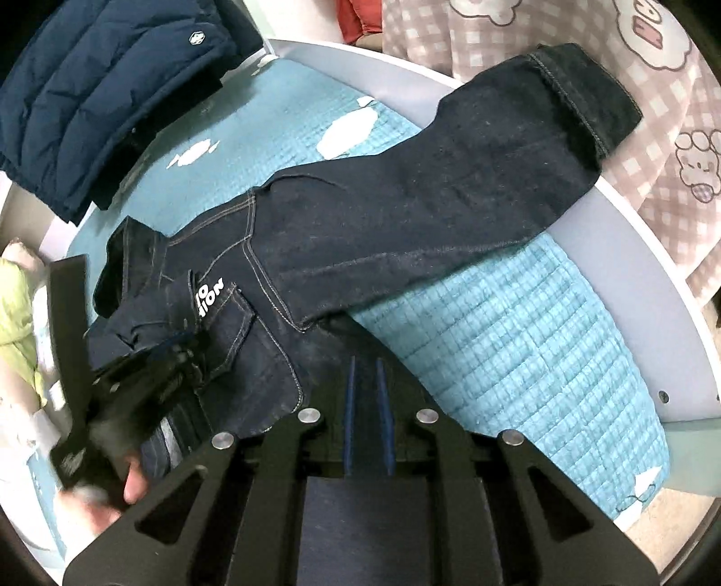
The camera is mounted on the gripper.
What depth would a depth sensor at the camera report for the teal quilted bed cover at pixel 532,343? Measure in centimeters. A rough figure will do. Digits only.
19
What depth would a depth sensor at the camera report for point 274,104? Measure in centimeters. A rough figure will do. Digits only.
43
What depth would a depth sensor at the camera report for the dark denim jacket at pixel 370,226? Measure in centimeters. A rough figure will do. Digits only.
24
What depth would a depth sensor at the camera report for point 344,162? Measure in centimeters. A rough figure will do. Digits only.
28
